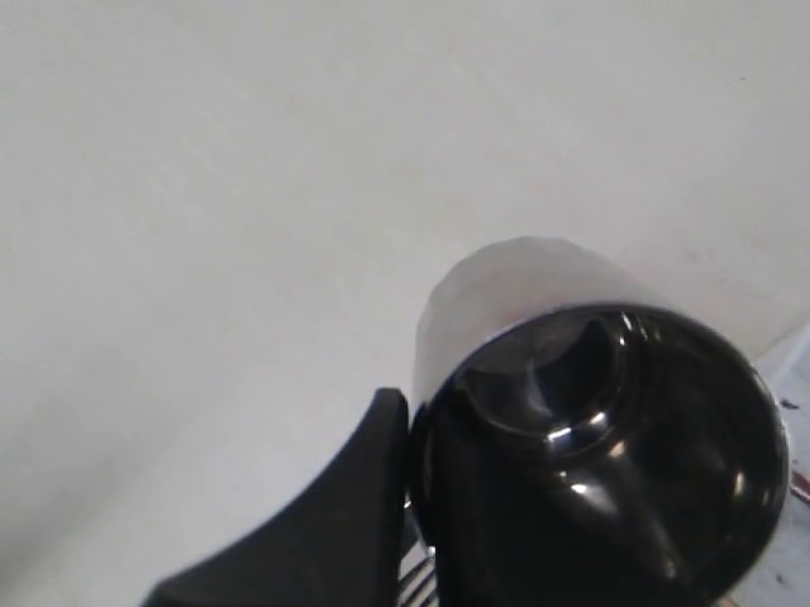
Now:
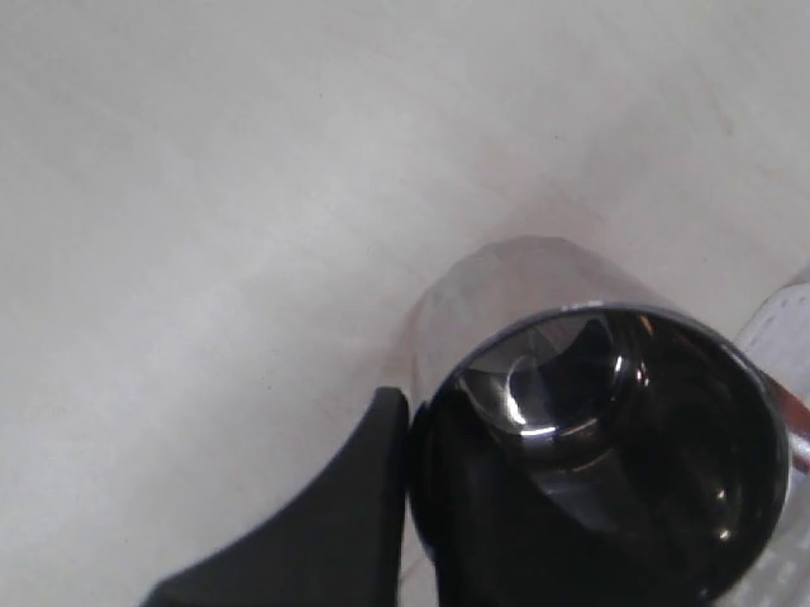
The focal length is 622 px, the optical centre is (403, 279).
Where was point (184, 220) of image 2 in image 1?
[342, 314]
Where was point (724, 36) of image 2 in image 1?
[690, 192]
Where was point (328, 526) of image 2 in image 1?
on the gripper
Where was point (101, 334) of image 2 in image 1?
[292, 381]
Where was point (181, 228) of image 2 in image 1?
[341, 318]
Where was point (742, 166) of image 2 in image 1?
[712, 274]
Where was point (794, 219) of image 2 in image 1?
[757, 309]
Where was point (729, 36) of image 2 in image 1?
[694, 191]
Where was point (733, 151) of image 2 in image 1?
[704, 264]
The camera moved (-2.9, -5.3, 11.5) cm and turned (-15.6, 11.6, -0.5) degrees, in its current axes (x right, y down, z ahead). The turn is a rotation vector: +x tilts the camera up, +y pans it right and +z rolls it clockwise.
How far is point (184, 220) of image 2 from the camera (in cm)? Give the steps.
In image 1: (342, 314)
Lens distortion: small
Without the rotation = (342, 314) rotated by (15.6, -11.6, 0.5) degrees = (207, 139)
Parallax in y = 139 − 220 = -81 px
Pixels from centre = 139 − 279 = -140 px
Depth = (focal length × move down − pixels from centre × move ahead) ÷ parallax = (622 × (-5.3) − (-140) × 11.5) ÷ (-81) = (-3296.6 − (-1610)) ÷ (-81) = -1686.6 ÷ (-81) = 20.8 cm
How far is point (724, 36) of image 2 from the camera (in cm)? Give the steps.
In image 1: (690, 192)
Lens distortion: small
Without the rotation = (690, 192) rotated by (15.6, -11.6, 0.5) degrees = (565, 23)
Parallax in x = 565 − 724 = -159 px
Pixels from centre = 565 − 403 = 162 px
Depth = (focal length × move right − pixels from centre × move ahead) ÷ parallax = (622 × (-2.9) − 162 × 11.5) ÷ (-159) = (-1803.8 − 1863) ÷ (-159) = -3666.8 ÷ (-159) = 23.1 cm
